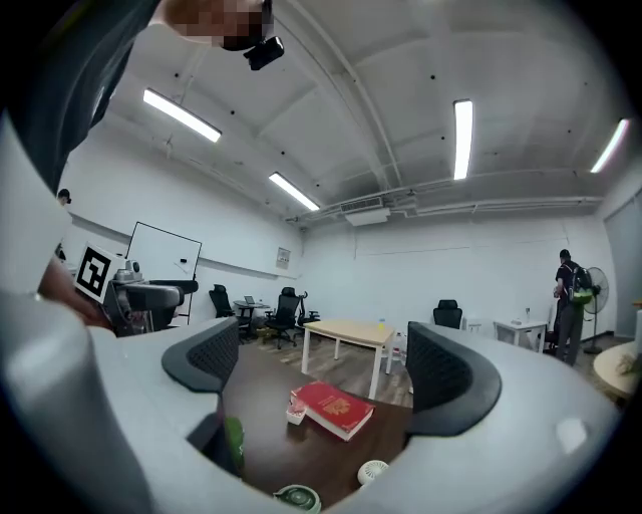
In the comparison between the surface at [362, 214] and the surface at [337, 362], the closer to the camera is the surface at [337, 362].
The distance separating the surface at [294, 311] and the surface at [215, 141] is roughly 336 centimetres.
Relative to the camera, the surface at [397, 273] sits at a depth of 301 centimetres.
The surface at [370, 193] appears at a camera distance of 340 centimetres.
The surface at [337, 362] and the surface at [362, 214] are 296 centimetres apart.
